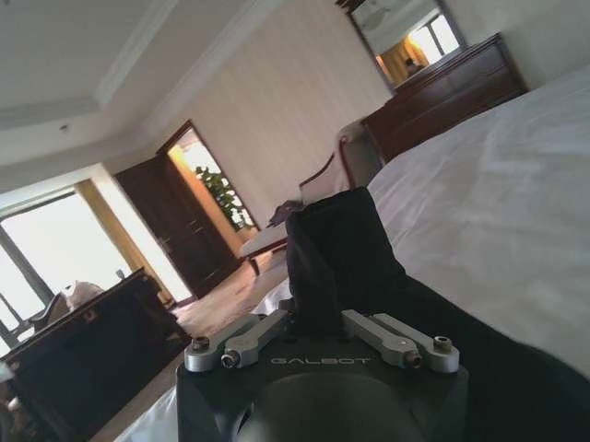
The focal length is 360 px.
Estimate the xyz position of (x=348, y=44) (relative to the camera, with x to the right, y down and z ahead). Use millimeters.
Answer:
(539, -1681, 3353)

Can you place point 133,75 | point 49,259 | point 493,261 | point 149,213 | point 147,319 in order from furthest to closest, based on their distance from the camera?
point 149,213 > point 49,259 > point 133,75 > point 147,319 > point 493,261

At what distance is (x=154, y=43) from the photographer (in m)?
3.29

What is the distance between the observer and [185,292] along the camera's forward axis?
490.3 cm

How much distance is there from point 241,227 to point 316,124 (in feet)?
8.95

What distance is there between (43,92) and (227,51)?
1.84m

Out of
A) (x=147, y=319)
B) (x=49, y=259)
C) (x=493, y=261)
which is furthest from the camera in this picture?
(x=49, y=259)

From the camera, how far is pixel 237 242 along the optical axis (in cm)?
558.2

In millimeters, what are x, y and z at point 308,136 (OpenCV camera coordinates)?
(187, -956, 3937)

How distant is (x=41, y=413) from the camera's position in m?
2.50

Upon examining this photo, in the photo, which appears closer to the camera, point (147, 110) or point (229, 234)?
point (147, 110)

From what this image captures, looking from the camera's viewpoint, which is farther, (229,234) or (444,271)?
(229,234)

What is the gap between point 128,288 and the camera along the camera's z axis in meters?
3.20

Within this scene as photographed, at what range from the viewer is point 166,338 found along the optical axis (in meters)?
3.27

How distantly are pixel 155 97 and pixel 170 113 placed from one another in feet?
1.29

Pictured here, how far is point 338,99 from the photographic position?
11.850 ft

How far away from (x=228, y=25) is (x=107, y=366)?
3.39 metres

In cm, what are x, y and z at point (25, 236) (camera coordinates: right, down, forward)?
(-307.9, 13.6, 414.7)

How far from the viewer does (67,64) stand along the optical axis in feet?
9.74

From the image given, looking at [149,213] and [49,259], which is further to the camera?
[149,213]

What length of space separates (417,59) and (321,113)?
41.41 inches

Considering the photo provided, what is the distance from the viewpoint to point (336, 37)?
11.074 feet

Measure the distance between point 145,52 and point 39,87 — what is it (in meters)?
0.95
